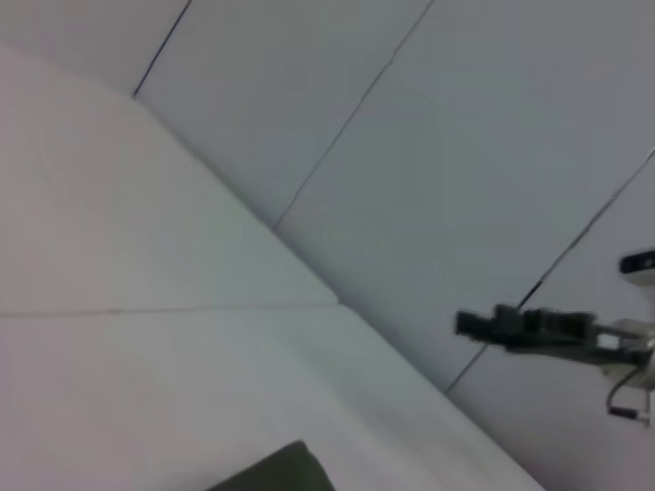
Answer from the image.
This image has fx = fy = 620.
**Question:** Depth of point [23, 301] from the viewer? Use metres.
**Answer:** 0.468 m.

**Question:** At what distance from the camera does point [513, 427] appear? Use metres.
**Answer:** 0.823 m.

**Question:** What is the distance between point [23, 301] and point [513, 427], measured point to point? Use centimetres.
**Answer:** 62.3 cm.

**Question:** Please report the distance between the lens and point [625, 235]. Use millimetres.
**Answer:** 763 mm.

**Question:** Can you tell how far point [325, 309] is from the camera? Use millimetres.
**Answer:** 862 mm.

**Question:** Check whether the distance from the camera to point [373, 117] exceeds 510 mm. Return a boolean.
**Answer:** True

